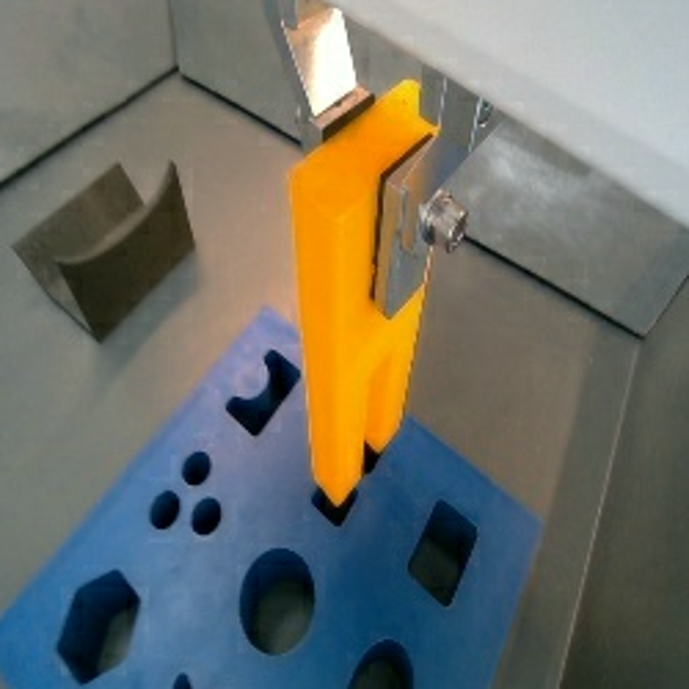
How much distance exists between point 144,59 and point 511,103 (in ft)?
2.092

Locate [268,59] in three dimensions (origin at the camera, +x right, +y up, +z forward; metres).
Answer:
(-0.091, 0.257, 0.515)

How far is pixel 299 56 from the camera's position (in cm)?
11.5

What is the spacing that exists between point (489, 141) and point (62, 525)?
0.454 metres

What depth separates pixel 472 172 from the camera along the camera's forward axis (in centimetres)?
44.9

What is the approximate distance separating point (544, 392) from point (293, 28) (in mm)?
329

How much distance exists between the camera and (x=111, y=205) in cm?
44.0

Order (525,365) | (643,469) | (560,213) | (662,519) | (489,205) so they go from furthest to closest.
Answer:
(489,205) → (560,213) → (525,365) → (643,469) → (662,519)

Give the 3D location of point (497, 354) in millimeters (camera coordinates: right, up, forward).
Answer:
(137, -6, 388)

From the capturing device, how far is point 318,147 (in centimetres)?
12.3

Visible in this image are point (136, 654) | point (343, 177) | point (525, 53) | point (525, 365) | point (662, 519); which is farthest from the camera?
point (525, 365)

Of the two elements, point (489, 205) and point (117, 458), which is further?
point (489, 205)

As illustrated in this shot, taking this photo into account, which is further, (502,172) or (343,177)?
(502,172)

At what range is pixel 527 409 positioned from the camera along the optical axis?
361mm

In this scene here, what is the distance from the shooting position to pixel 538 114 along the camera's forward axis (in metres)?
0.071

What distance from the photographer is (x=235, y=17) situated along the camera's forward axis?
0.520 m

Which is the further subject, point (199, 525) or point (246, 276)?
point (246, 276)

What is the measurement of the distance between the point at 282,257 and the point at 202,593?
0.862ft

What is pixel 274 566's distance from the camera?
0.874 feet

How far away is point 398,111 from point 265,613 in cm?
24.4

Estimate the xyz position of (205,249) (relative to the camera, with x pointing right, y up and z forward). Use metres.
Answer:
(-0.143, 0.073, 0.442)

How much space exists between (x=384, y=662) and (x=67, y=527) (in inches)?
9.12

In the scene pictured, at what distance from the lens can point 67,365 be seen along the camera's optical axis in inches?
14.56
